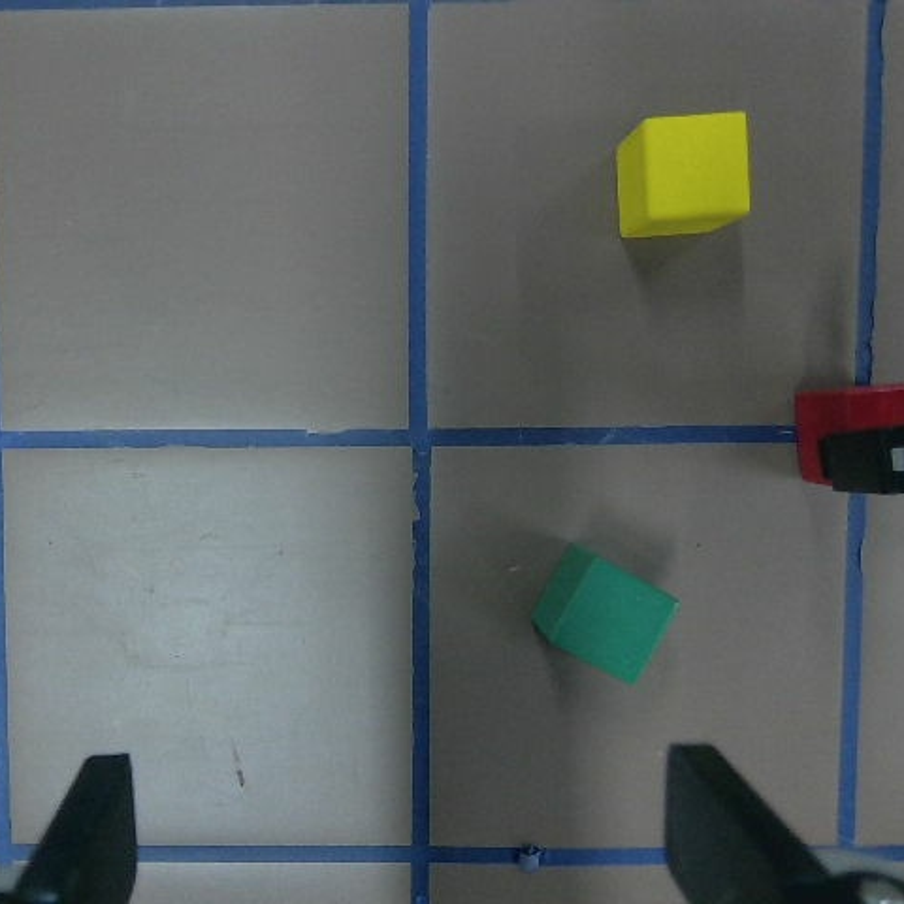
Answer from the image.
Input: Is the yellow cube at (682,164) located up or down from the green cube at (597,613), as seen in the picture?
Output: Up
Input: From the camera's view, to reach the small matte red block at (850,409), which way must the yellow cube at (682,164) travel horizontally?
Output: Right
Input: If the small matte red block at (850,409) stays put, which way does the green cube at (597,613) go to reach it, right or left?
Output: Right
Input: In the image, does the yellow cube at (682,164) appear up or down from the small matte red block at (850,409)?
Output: Up
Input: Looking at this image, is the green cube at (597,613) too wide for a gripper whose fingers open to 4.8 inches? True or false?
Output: False
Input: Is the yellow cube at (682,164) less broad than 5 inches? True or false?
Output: True
